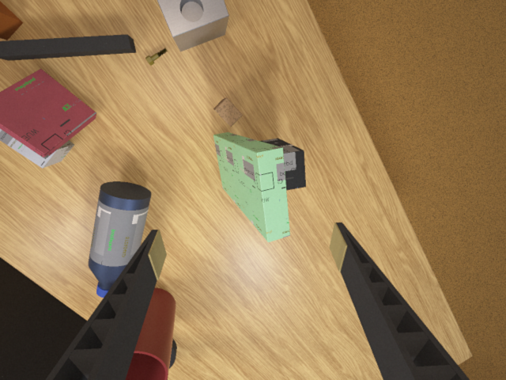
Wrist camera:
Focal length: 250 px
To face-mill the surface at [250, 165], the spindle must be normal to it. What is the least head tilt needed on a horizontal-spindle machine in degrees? 10°.
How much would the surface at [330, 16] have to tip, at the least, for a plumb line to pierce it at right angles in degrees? 0°.
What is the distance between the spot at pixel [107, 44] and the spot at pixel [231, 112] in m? 0.170 m.
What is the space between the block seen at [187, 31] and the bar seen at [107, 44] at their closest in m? 0.048 m.
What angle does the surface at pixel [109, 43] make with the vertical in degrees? 90°.
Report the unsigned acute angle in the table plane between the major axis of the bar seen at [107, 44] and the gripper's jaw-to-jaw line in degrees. 3°.
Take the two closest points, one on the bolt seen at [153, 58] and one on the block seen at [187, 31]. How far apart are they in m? 0.014 m.
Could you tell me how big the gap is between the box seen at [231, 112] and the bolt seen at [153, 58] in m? 0.086 m.
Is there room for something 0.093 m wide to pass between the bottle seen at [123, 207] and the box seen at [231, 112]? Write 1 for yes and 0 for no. 1
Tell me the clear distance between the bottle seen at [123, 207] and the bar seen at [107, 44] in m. 0.155 m.
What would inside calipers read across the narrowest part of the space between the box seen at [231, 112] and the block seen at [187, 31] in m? 0.071 m.
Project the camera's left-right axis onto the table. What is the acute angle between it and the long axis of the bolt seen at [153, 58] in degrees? 31°.
